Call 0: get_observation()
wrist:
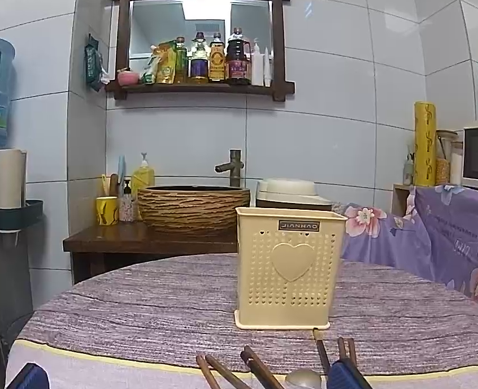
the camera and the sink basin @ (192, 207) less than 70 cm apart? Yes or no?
No

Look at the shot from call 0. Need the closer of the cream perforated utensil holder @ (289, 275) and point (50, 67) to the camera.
cream perforated utensil holder @ (289, 275)

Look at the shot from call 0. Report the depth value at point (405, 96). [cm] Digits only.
148.2

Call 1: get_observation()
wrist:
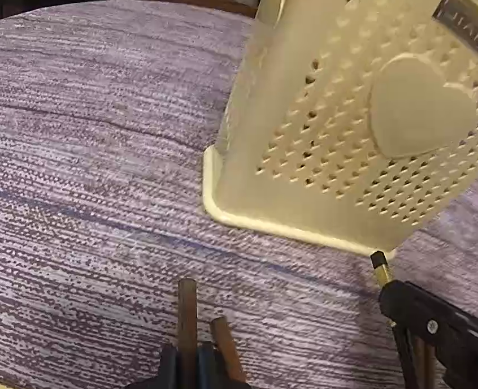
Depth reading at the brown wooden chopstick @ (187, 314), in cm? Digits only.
12.5

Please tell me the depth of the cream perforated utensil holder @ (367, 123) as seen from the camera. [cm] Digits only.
13.7

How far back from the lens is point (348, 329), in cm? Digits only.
16.1

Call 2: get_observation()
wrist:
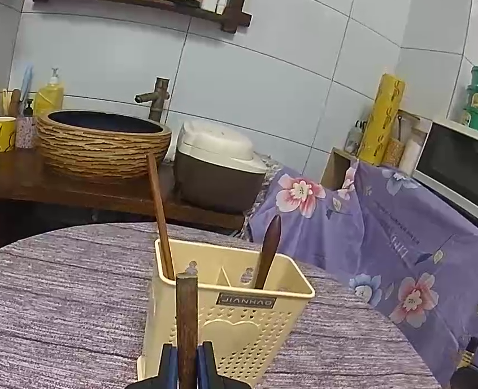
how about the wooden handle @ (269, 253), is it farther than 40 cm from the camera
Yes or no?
No

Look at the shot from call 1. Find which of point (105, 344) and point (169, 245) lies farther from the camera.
point (169, 245)

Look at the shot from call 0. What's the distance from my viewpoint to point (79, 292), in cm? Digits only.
52.0

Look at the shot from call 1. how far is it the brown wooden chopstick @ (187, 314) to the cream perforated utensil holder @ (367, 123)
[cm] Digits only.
10.7

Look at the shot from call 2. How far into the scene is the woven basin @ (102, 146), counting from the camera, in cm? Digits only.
76.7

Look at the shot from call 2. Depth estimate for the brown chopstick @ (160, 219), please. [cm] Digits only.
30.2

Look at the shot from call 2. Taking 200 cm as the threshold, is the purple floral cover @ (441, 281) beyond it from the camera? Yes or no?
No

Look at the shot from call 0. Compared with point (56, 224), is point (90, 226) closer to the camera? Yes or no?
No

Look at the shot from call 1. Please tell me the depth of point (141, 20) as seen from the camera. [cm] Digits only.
35.1

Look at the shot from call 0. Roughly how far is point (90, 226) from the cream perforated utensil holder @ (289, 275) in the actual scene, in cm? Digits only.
97.1

